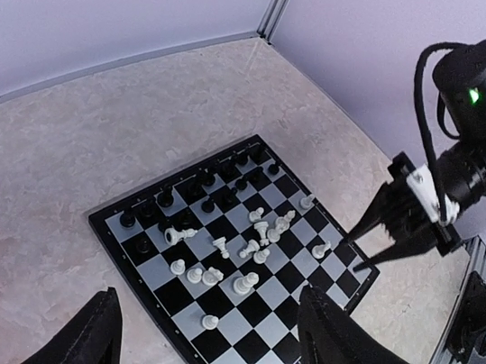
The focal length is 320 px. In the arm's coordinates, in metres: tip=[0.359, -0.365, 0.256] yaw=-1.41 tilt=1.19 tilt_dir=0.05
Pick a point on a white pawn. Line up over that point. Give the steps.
White pawn: pixel (244, 283)
Where the gripper would land: (143, 354)
Error right in the picture ≈ 0.095 m
Error up in the picture ≈ 0.073 m
Picture right, in the arm's axes = (cos(yaw), sin(yaw)) = (cos(-1.41), sin(-1.41)) = (0.160, -0.987)
Picture up, in the arm's axes = (-sin(yaw), cos(yaw)) = (0.987, 0.160)
Move = error right × picture right + error up × picture up = 0.095 × (0.160, -0.987) + 0.073 × (0.987, 0.160) = (0.087, -0.082) m
New position = tip + move = (0.359, -0.365) + (0.087, -0.082) = (0.446, -0.447) m
Length of the move = √(0.087² + (-0.082)²) = 0.120 m
Lined up before the move (within 0.02 m)? 0.120 ≥ 0.02, so no
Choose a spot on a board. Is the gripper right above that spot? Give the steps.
Board: pixel (254, 332)
Where the gripper would land: (143, 354)
Error right in the picture ≈ 0.115 m
Error up in the picture ≈ 0.024 m
Picture right, in the arm's axes = (cos(yaw), sin(yaw)) = (cos(-1.41), sin(-1.41)) = (0.160, -0.987)
Picture up, in the arm's axes = (-sin(yaw), cos(yaw)) = (0.987, 0.160)
Move = error right × picture right + error up × picture up = 0.115 × (0.160, -0.987) + 0.024 × (0.987, 0.160) = (0.042, -0.110) m
New position = tip + move = (0.359, -0.365) + (0.042, -0.110) = (0.401, -0.475) m
Length of the move = √(0.042² + (-0.110)²) = 0.118 m
Lined up (within 0.02 m)? 0.118 ≥ 0.02, so no
